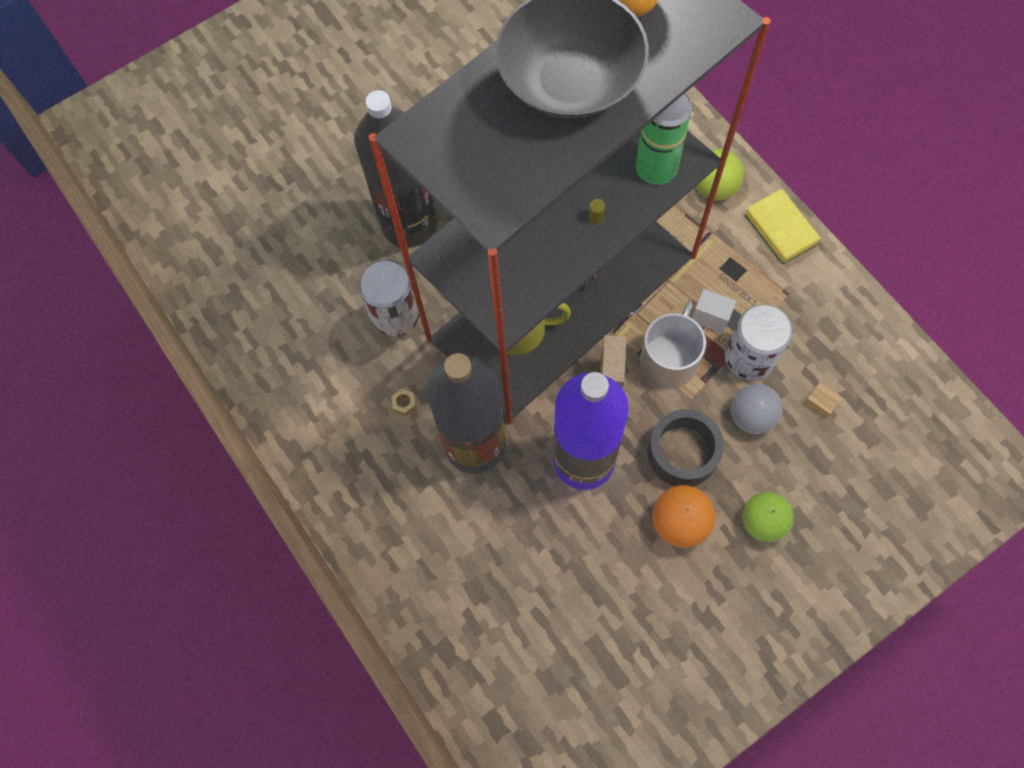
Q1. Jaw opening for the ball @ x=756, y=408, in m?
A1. 0.07

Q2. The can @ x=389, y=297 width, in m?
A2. 0.07

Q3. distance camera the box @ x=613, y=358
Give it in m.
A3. 1.36

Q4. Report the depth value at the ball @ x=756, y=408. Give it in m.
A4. 1.36

